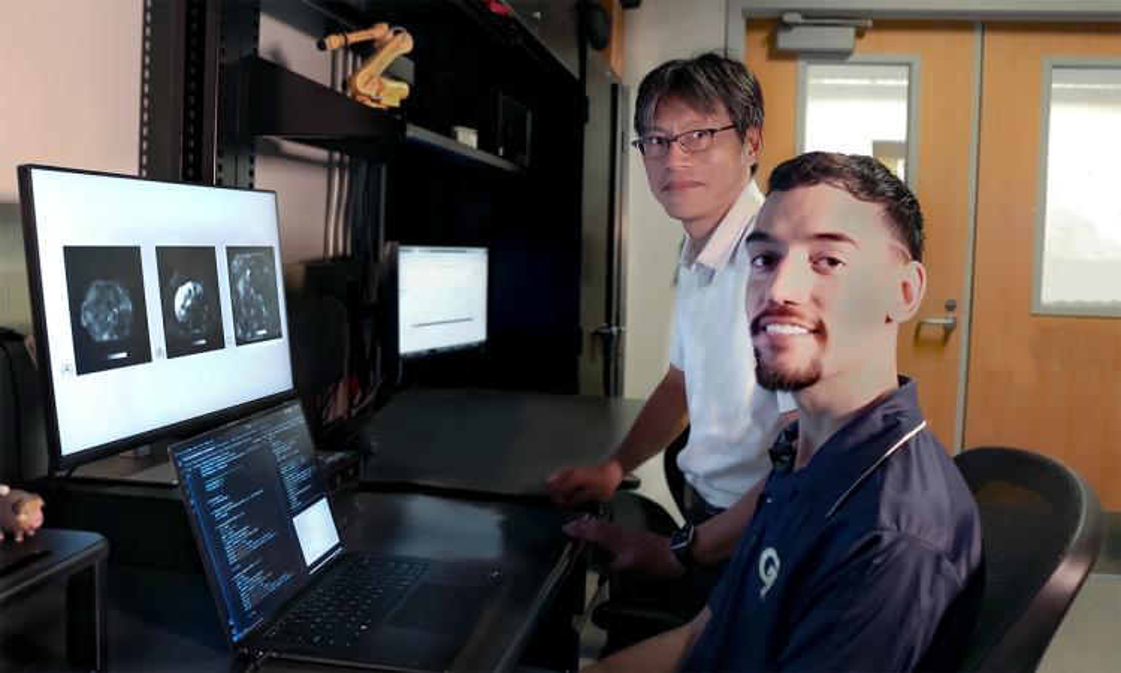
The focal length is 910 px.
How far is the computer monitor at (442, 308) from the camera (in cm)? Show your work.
Endpoints: (442, 246), (442, 351)
Actual size ≈ 26.6 cm
Apparent size = 351 - 246 = 105 px
Depth = focal length × actual size / apparent size = 910 × 26.6 / 105 = 230.5 cm
